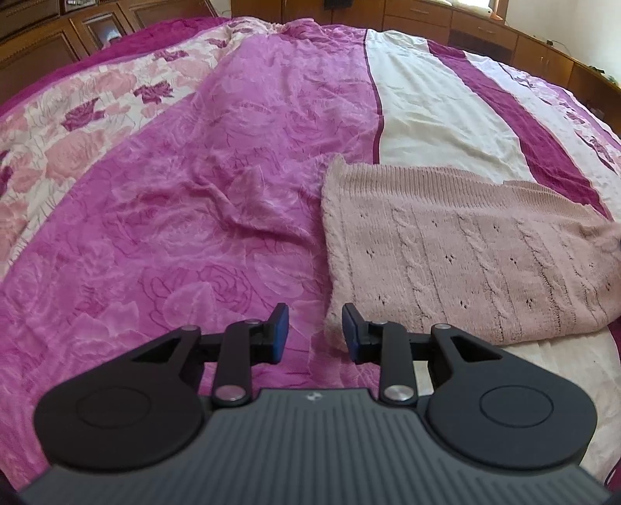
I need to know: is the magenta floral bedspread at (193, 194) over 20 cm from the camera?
Yep
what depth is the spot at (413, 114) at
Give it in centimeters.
42.6 cm
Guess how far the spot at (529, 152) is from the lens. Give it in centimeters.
41.5 cm
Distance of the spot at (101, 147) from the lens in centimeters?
33.7 cm
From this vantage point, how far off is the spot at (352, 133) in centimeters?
39.2 cm
